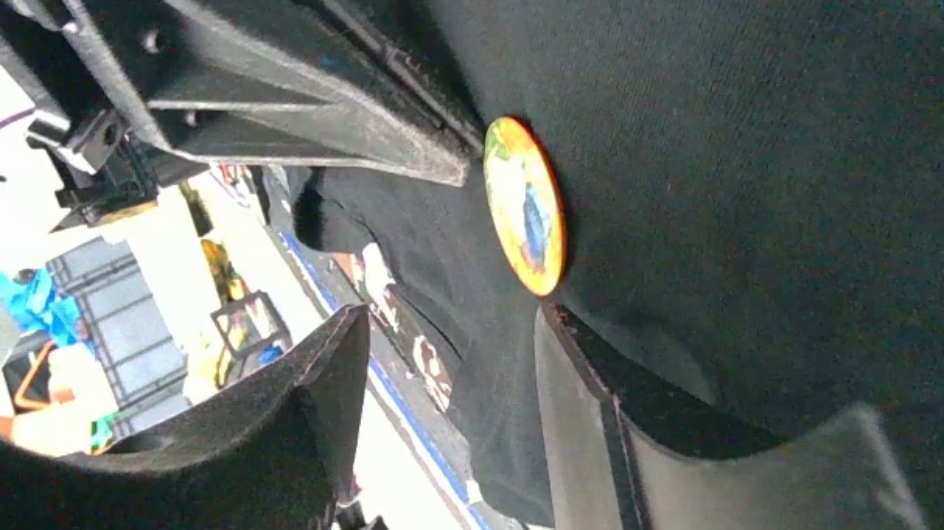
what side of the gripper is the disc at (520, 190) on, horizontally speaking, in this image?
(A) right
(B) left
A
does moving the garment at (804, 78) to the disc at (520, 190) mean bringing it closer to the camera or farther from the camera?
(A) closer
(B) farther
B
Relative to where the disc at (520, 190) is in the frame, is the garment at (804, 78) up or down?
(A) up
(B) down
A
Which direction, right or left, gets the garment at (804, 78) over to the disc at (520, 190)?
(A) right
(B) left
B
